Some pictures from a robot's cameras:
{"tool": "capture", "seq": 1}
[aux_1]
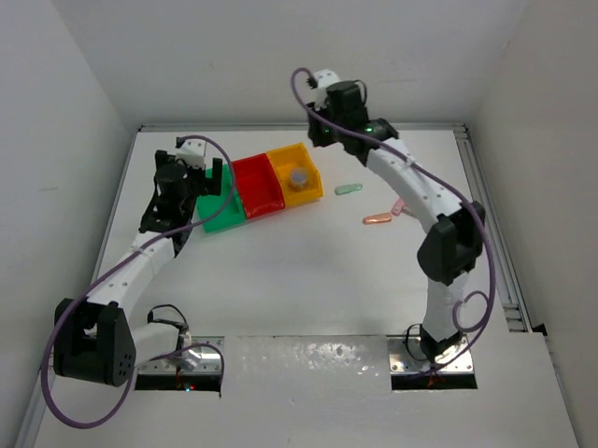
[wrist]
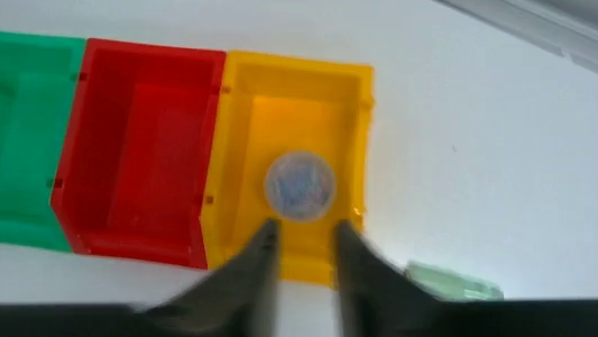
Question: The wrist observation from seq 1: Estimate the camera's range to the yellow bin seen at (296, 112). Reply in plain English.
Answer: Seen from the camera, the yellow bin seen at (296, 112) lies at a depth of 16.5 inches.

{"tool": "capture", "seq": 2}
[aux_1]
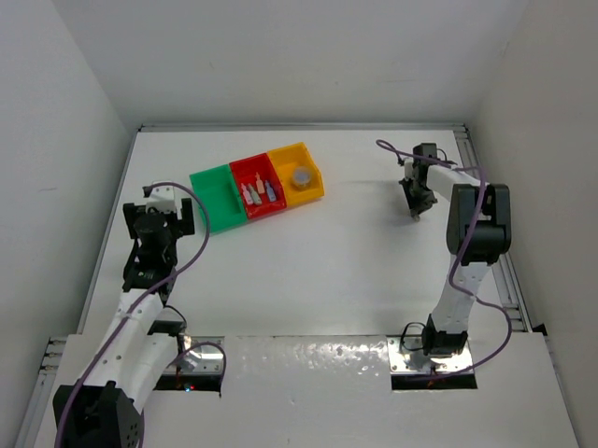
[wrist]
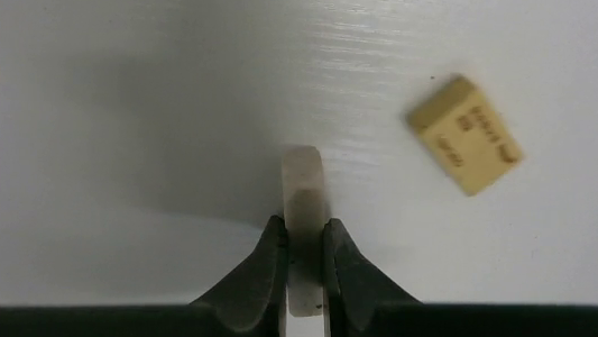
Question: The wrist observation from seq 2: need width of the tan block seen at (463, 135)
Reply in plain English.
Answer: The true width of the tan block seen at (463, 135) is 0.9 inches.

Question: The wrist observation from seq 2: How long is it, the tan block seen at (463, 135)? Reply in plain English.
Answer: Along its longest axis, the tan block seen at (463, 135) measures 1.4 inches.

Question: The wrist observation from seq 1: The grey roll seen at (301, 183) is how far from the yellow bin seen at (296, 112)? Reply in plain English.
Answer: distance from the yellow bin seen at (296, 112) to the grey roll seen at (301, 183) is roughly 3.3 inches

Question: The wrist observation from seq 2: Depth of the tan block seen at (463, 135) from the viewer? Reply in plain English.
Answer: The camera depth at the tan block seen at (463, 135) is 5.2 inches.

